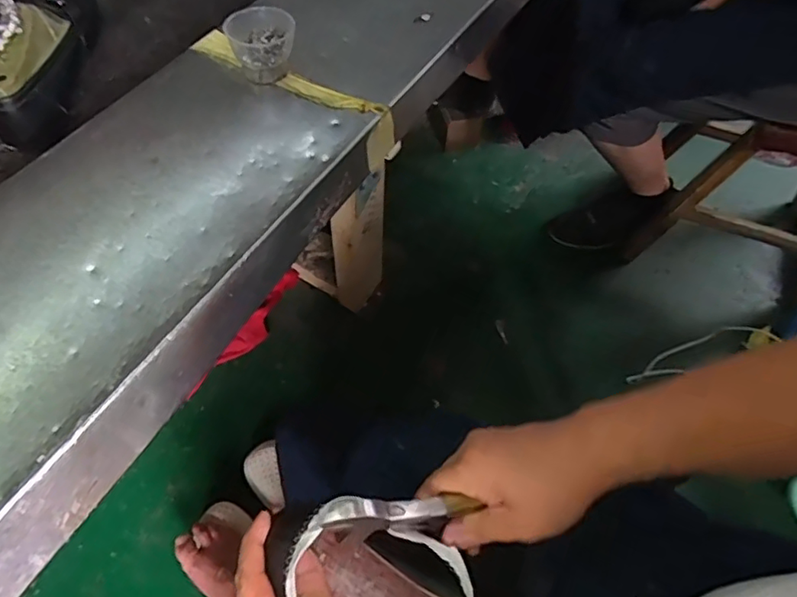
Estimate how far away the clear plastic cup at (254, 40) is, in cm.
52.5
